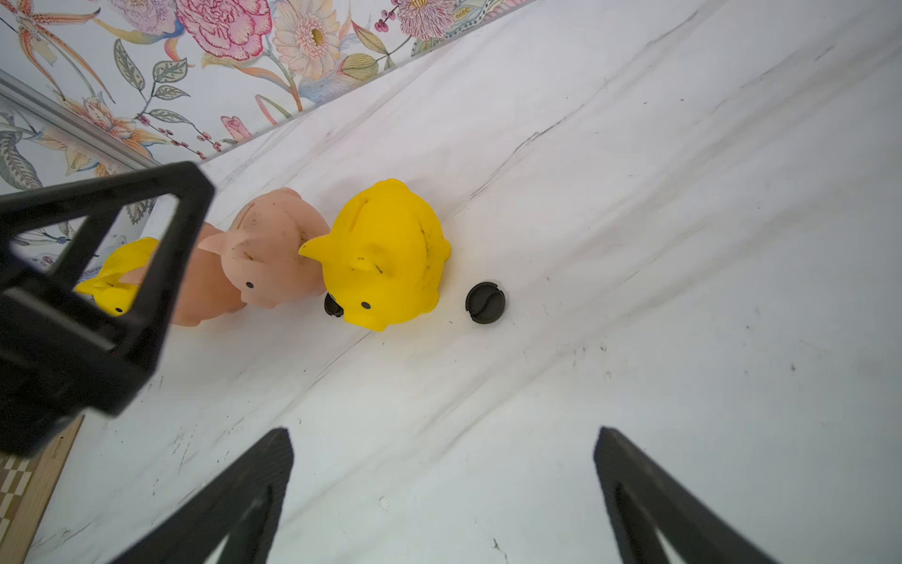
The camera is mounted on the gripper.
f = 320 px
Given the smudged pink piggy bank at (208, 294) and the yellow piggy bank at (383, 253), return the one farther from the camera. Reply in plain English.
the smudged pink piggy bank
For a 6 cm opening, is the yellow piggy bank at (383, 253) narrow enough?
No.
